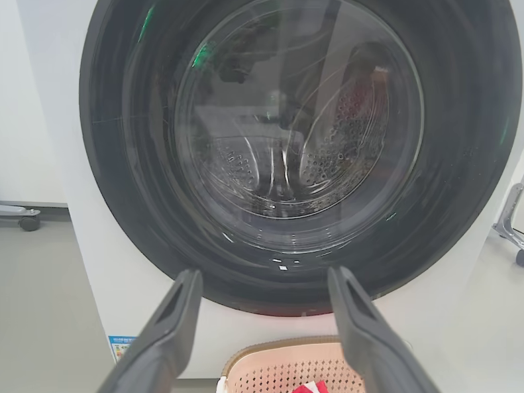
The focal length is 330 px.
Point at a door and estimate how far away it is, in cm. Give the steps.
Pixel: (133, 153)
Endpoints: (87, 152), (509, 152)
Size in pixels = 509 - 87 = 422 px
Actual size ≈ 44.8 cm
Depth = focal length · actual size / size in pixels = 330 · 44.8 / 422 = 35.0 cm
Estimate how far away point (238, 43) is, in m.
0.338
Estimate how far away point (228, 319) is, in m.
0.484
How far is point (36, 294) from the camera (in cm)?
74.2
